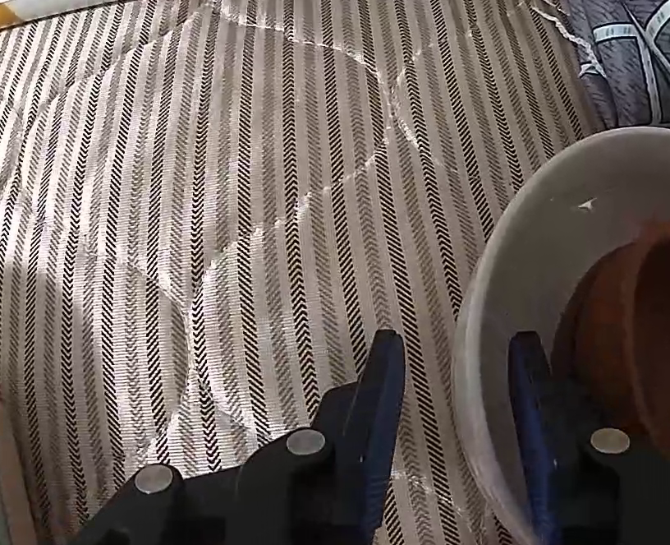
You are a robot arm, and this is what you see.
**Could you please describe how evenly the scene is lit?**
Unevenly, with bright patches and shadows

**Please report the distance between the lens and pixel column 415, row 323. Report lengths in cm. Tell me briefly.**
I'd say 15.0cm.

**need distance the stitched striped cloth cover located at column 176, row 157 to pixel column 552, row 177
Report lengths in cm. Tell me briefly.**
Somewhere around 12.4cm.

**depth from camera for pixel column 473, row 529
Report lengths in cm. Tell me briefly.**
The camera is 13.1cm from pixel column 473, row 529.

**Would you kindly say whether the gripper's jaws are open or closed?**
Open

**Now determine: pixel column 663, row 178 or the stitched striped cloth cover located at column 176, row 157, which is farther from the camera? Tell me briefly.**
The stitched striped cloth cover located at column 176, row 157 is the more distant one.

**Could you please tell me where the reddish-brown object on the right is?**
It is inside the pale round bowl.

